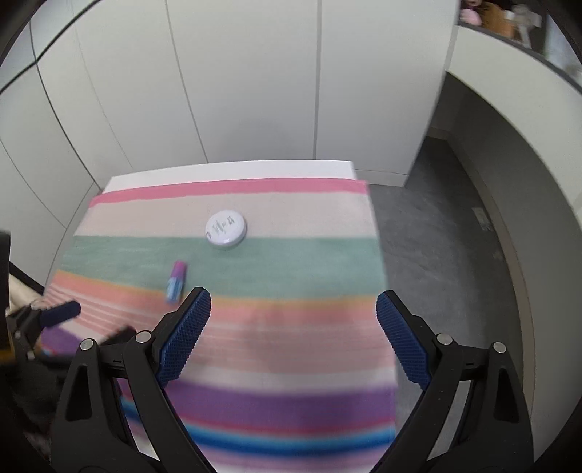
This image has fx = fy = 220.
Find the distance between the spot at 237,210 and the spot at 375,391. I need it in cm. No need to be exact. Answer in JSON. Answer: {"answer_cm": 30}
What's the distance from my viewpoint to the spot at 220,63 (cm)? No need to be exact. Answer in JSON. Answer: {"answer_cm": 55}
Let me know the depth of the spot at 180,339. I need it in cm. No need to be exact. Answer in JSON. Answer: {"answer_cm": 8}
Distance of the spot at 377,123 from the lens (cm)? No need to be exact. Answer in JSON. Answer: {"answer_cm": 75}
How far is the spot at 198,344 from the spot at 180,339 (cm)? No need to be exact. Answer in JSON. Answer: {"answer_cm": 18}
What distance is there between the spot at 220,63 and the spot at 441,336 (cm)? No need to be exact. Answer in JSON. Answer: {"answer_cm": 82}
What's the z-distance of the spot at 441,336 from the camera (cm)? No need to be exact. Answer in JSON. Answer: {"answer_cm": 7}
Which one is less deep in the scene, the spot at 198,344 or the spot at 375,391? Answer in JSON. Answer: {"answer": "spot at 375,391"}
